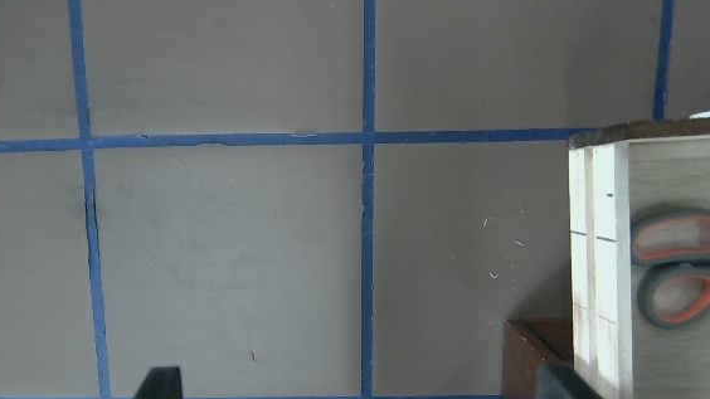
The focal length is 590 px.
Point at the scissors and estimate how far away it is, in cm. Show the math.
Location: (669, 241)
Edges: (670, 212), (670, 327)
Apparent size = 327 - 212 = 115 px
Real size ≈ 7.5 cm
Distance from the camera = focal length · real size / apparent size = 590 · 7.5 / 115 = 38.5 cm
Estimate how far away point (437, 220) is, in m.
0.503
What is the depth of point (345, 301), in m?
0.517
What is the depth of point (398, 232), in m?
0.505
